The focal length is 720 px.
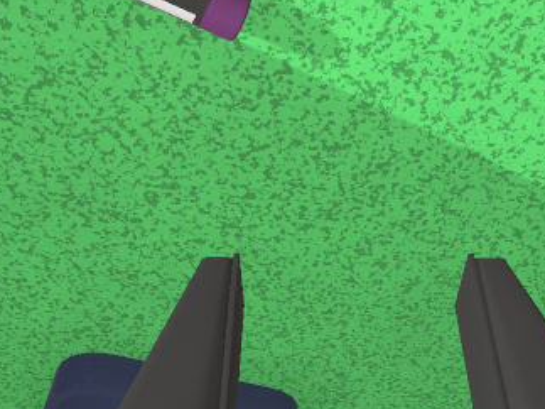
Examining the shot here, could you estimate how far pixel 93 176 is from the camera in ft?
1.019

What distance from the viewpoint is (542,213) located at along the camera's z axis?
1.050 ft

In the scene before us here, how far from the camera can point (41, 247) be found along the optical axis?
344 mm

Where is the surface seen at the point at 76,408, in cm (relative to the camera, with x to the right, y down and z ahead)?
(-12.0, 12.5, 44.6)

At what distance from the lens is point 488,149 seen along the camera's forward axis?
0.964 ft

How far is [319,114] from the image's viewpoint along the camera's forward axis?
28.3cm

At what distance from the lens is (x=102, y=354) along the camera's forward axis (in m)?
0.407

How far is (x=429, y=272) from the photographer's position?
35.2cm

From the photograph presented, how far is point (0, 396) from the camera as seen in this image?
17.44 inches

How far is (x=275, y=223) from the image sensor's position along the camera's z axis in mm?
329

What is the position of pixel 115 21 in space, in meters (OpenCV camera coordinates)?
(-0.055, -0.065, 0.256)
